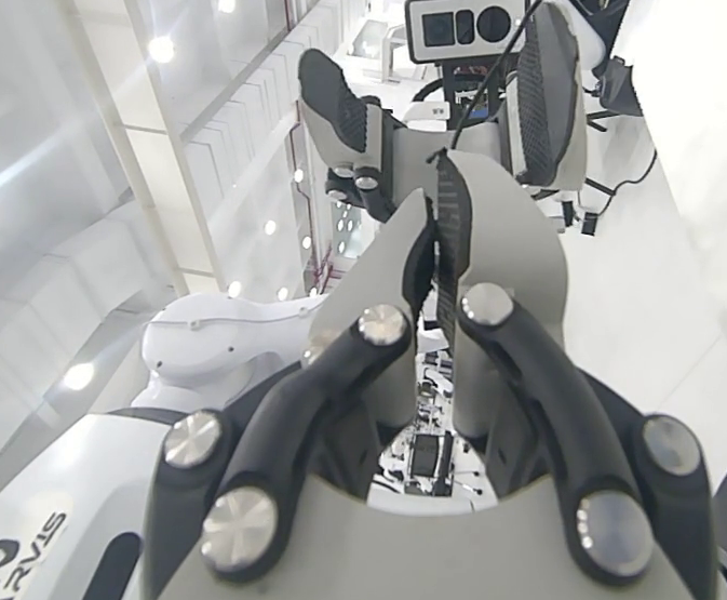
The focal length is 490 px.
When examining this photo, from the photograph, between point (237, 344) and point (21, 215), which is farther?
point (21, 215)

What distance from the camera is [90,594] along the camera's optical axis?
0.431m

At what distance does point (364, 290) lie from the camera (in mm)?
99

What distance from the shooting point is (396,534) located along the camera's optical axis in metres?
0.068

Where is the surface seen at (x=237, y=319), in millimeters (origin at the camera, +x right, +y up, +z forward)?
(-135, -12, 608)

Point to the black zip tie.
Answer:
(500, 69)

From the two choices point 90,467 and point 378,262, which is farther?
point 90,467

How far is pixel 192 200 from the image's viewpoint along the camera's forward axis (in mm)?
4112

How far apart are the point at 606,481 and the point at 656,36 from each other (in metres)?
0.506

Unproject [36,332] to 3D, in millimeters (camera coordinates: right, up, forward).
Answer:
(-2045, -116, 3819)

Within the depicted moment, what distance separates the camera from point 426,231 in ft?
0.361

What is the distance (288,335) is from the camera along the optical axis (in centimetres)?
61.6

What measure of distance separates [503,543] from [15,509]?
505mm

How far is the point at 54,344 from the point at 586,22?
3981 mm

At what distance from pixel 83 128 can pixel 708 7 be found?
4197 mm

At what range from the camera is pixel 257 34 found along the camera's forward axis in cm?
446.1

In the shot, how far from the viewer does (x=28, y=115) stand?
11.063 ft

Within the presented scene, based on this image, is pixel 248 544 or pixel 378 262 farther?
pixel 378 262
